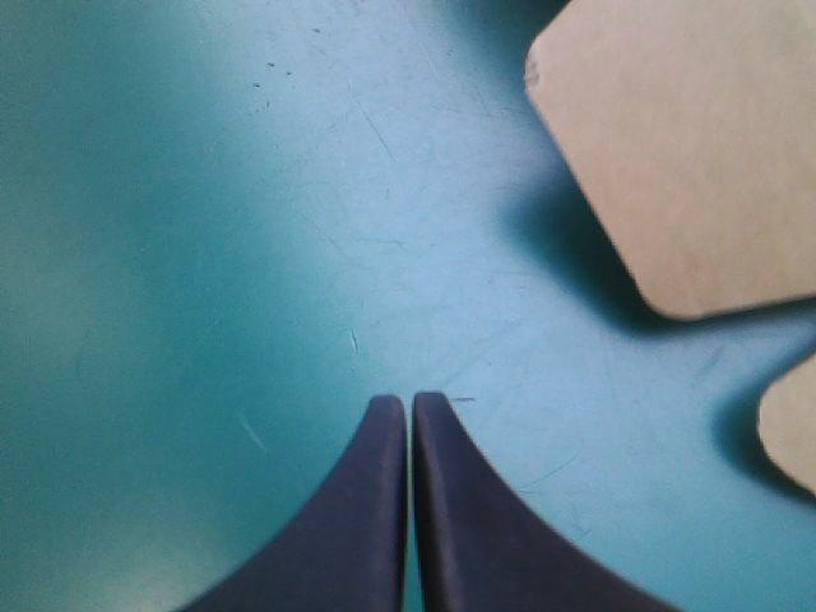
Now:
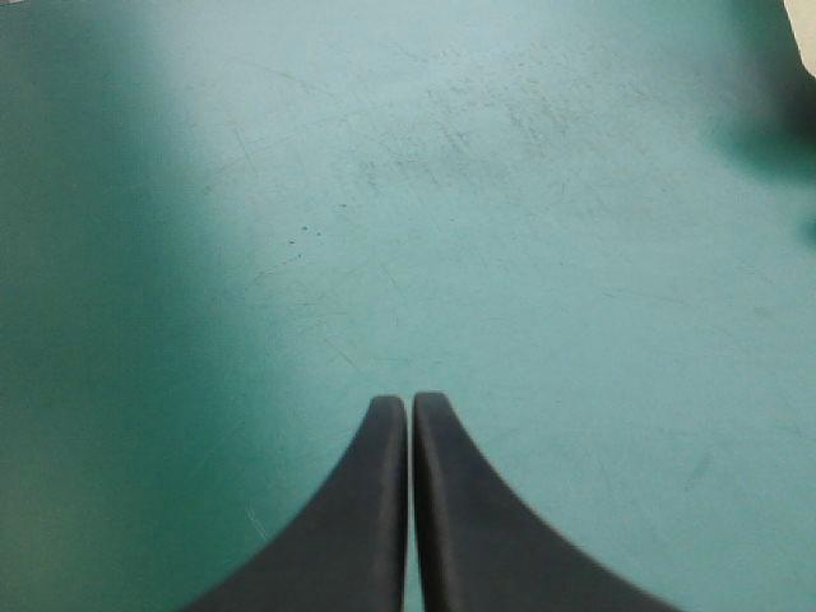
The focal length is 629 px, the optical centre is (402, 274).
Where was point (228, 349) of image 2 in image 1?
[197, 229]
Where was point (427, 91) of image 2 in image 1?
out of view
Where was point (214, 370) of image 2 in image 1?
[184, 255]
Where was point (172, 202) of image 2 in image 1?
[105, 24]
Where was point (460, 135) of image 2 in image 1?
out of view
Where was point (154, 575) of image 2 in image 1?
[149, 481]
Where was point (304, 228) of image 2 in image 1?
[270, 65]
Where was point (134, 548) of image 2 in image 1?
[125, 454]
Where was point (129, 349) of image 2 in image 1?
[84, 229]
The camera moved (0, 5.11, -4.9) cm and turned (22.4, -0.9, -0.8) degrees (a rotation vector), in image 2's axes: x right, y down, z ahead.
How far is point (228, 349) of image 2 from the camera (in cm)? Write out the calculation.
Same point in image 1: (197, 229)
Lens distortion: small
Without the rotation = (197, 229) rotated by (-22.4, 0.9, 0.8) degrees = (197, 479)
Parallax in y = 479 − 349 = 130 px
Pixels from centre = 479 − 274 = 205 px
Depth = (focal length × move down − pixels from centre × move ahead) ÷ parallax = (629 × 5.11 − 205 × (-4.9)) ÷ 130 = (3214.19 − (-1004.5)) ÷ 130 = 4218.69 ÷ 130 = 32.5 cm
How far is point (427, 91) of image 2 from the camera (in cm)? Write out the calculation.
Same point in image 1: out of view, so can't triangulate
Depth ≈ 48.1 cm
